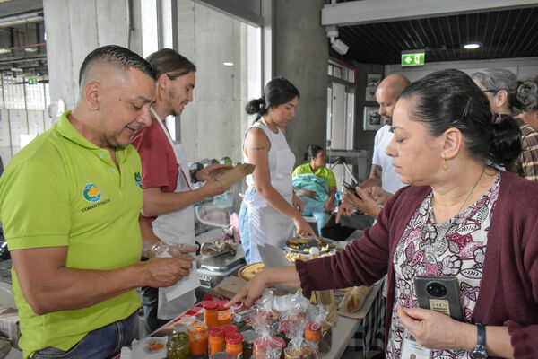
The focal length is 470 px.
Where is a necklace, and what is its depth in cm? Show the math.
Position in the image: (472, 189)
Edges: (457, 214), (485, 165)
Span in pixels = √((485 − 457)² + (214 − 165)²) = 56 px
Actual span ≈ 12.9 cm
Depth = focal length × actual span / span in pixels = 470 × 12.9 / 56 = 108.3 cm
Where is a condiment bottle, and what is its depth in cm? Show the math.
Position in the image: (197, 338)
Edges: (196, 320), (199, 354)
Span in pixels = √((199 − 196)² + (354 − 320)²) = 34 px
Actual span ≈ 9.2 cm
Depth = focal length × actual span / span in pixels = 470 × 9.2 / 34 = 127.2 cm
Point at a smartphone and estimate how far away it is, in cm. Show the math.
Position in the image: (439, 294)
Edges: (415, 278), (463, 314)
Span in pixels = √((463 − 415)² + (314 − 278)²) = 60 px
Actual span ≈ 12.8 cm
Depth = focal length × actual span / span in pixels = 470 × 12.8 / 60 = 100.3 cm
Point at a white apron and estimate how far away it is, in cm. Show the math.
Position in the image: (176, 229)
Edges: (156, 112), (174, 317)
Span in pixels = √((174 − 156)² + (317 − 112)²) = 206 px
Actual span ≈ 74.4 cm
Depth = focal length × actual span / span in pixels = 470 × 74.4 / 206 = 169.7 cm
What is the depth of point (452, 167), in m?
1.062
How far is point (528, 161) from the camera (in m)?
1.677
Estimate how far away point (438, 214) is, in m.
1.121
